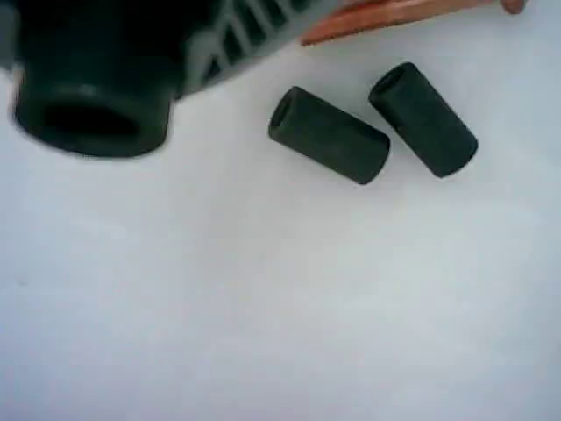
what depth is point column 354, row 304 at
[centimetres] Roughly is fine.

26 cm.

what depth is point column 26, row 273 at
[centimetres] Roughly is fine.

28 cm.

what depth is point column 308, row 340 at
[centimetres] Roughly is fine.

26 cm.

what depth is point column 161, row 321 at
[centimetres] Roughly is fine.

26 cm.

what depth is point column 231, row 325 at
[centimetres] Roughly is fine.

26 cm.

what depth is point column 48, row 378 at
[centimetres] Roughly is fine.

26 cm.

